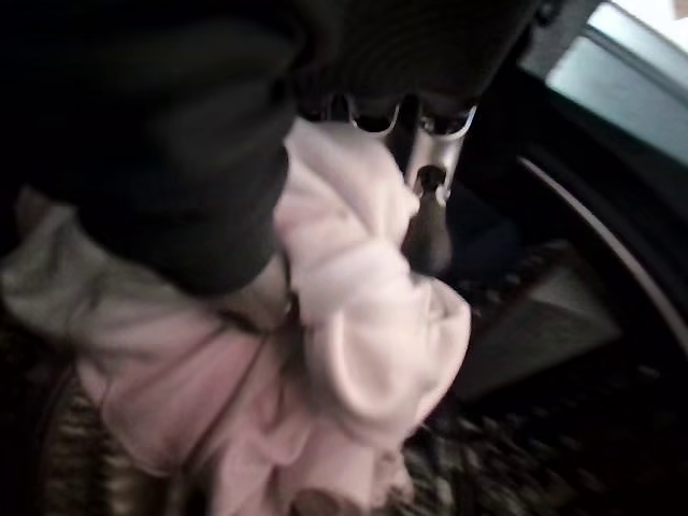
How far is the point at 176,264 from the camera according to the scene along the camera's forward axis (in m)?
0.09

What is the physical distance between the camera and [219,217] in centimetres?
7.8

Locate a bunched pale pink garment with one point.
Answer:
(355, 366)

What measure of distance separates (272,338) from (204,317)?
0.02 m

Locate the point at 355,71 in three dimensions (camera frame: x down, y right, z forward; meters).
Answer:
(-0.040, 0.005, 0.067)

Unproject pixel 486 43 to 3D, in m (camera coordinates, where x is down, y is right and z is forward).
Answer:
(-0.044, 0.030, 0.064)

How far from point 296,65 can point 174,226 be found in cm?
4.3

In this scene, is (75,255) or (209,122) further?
(75,255)

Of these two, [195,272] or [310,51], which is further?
[195,272]

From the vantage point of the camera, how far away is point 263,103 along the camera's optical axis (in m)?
0.06

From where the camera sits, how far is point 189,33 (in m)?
0.05

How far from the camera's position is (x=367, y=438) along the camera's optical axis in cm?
11.0

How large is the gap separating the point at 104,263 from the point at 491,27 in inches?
5.05

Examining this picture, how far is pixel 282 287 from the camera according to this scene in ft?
0.34

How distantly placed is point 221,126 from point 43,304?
0.423ft

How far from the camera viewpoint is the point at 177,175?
0.06m

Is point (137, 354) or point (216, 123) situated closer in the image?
point (216, 123)

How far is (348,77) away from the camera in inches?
2.70
